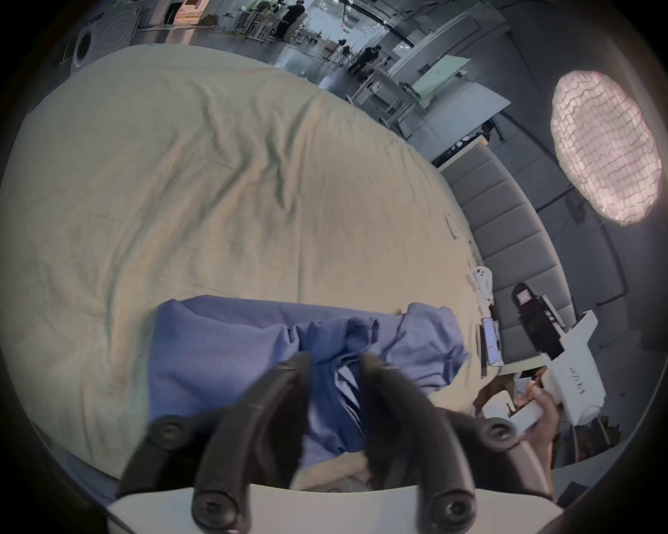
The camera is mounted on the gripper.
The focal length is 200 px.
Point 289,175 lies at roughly 28.4 centimeters from the camera.
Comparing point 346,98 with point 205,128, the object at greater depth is point 346,98.
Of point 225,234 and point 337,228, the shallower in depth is point 225,234.
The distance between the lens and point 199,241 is 17.4 centimeters.
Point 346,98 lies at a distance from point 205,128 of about 327.9 centimeters.
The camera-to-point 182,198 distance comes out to 17.5 centimeters.
